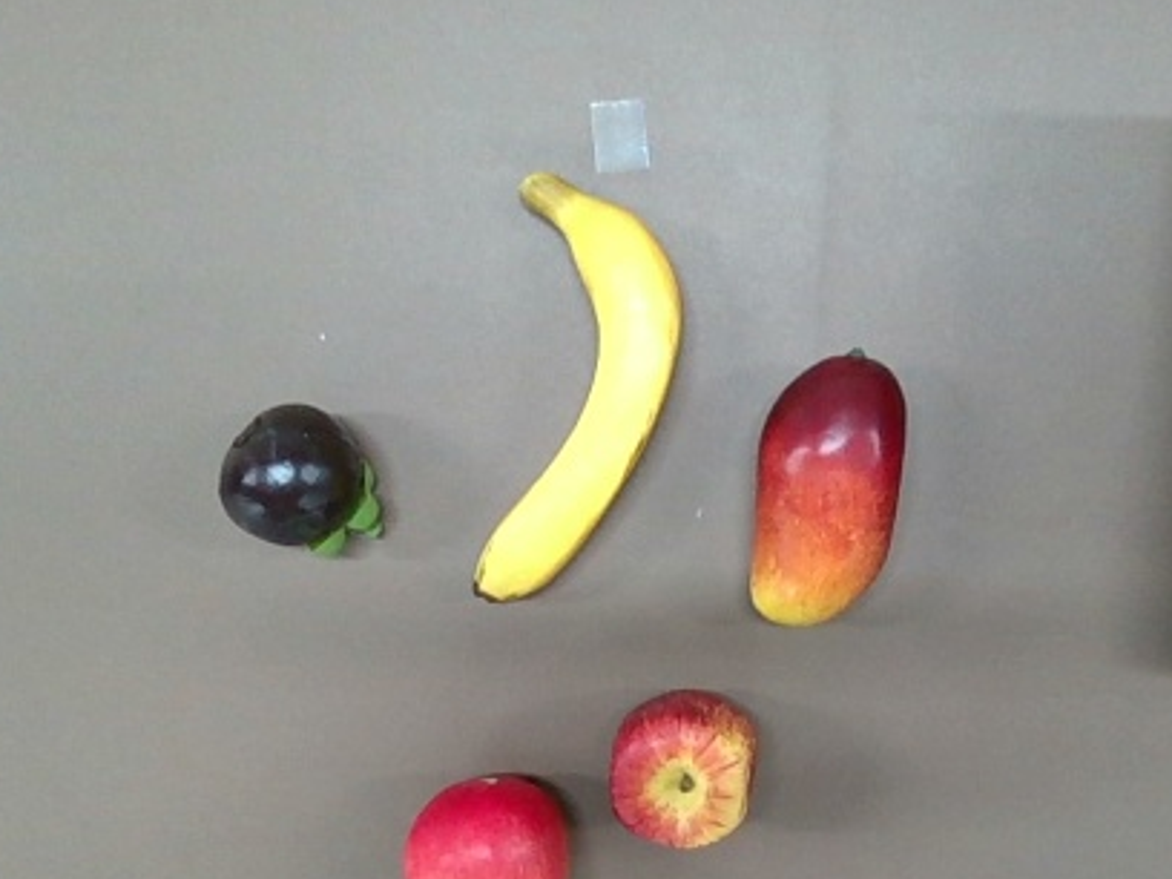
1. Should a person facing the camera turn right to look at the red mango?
no
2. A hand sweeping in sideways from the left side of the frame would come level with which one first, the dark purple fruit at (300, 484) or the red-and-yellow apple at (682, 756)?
the dark purple fruit
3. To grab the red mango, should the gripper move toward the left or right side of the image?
right
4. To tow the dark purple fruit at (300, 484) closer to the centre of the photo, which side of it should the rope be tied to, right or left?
right
